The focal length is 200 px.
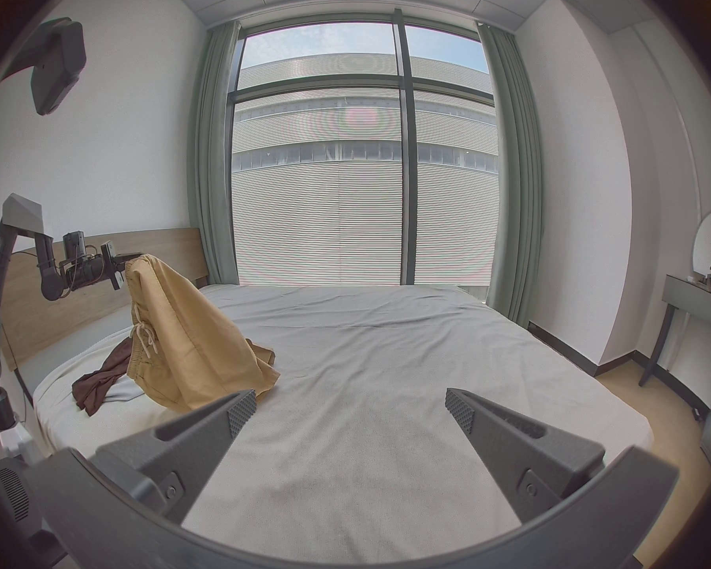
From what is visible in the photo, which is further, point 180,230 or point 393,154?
point 393,154

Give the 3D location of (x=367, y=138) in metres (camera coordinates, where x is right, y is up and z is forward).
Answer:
(0.101, 1.125, 1.384)

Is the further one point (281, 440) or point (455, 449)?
point (281, 440)

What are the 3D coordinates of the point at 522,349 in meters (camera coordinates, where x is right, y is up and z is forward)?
(0.602, -0.228, 0.595)

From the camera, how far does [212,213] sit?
1.302 meters

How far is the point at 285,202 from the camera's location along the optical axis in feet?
4.858

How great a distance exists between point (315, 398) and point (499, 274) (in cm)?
154.8

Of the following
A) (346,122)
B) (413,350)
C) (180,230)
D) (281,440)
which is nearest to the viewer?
(281,440)

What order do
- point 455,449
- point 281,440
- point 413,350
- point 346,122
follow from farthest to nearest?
1. point 346,122
2. point 413,350
3. point 281,440
4. point 455,449

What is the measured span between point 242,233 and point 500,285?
2086 millimetres

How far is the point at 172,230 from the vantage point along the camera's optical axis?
1069mm

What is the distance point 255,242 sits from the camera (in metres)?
1.539

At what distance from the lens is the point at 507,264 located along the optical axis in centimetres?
134.0

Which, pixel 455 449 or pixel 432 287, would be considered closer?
pixel 455 449

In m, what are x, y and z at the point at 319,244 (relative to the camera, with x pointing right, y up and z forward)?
(-0.282, 0.314, 1.564)

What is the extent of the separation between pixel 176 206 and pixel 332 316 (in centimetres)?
146.1

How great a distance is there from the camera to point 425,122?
1268mm

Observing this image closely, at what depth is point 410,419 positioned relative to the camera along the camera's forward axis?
378mm

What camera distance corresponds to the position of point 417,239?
146.0cm

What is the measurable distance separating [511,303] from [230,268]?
2.262m

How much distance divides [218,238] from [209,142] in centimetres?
76.5

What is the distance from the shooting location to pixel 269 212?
4.898 feet

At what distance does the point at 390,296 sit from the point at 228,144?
5.813 ft
